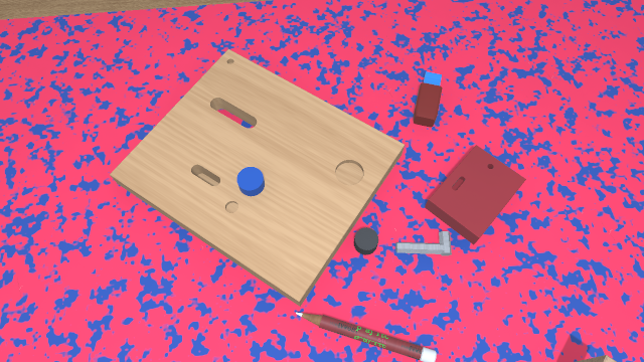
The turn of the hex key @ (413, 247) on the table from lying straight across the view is 2 deg.
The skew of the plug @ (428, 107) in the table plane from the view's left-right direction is 76 deg.
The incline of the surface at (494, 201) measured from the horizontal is 0 deg.
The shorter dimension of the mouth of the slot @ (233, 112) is 1.4 cm.
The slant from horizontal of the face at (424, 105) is 1 deg.
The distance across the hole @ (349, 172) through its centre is 2.5 cm.
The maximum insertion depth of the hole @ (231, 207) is 0.4 cm.
